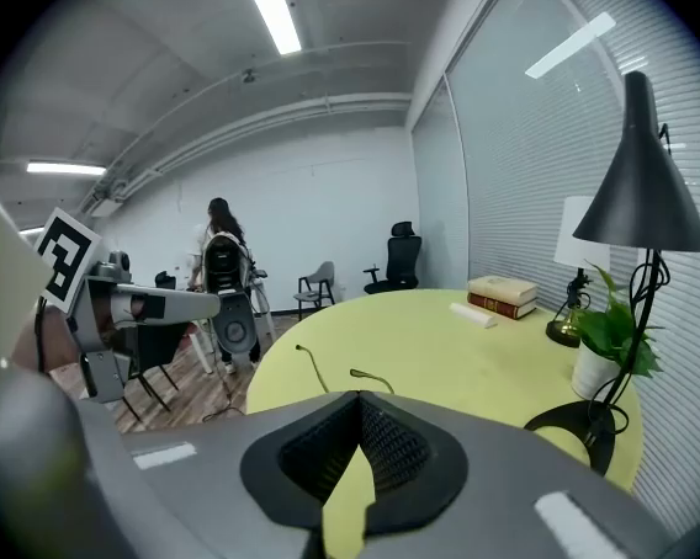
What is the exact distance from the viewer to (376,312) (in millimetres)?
718

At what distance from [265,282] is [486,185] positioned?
117.03 inches

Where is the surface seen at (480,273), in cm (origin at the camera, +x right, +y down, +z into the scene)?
(91.0, -5.3, 113.8)

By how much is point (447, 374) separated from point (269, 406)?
1.201 ft

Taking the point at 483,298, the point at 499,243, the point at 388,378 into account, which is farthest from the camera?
the point at 499,243

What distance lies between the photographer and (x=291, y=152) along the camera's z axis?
2.452 metres

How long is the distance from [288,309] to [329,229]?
1.409 meters

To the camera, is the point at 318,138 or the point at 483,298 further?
the point at 318,138

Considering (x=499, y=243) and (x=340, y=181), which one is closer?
(x=499, y=243)

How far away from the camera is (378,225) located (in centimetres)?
256.6

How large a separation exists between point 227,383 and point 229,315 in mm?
694

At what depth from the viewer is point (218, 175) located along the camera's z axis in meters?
2.530

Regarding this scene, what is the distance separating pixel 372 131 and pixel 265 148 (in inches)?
63.63

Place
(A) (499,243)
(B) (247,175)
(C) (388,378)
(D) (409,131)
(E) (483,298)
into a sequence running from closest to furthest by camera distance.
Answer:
(C) (388,378) < (E) (483,298) < (A) (499,243) < (D) (409,131) < (B) (247,175)

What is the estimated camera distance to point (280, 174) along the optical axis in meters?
2.523

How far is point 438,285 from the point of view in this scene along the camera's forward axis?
1.966m

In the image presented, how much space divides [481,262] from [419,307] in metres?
0.780

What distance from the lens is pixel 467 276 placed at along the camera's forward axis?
1.306 m

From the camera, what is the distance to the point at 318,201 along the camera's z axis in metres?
2.574

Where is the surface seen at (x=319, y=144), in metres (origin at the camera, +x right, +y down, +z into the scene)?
(-0.451, -1.976, 2.413)

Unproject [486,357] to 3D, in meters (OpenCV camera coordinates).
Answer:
(0.318, 0.178, 0.347)

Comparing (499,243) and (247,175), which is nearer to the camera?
(499,243)

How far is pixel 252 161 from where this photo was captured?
249.0 centimetres
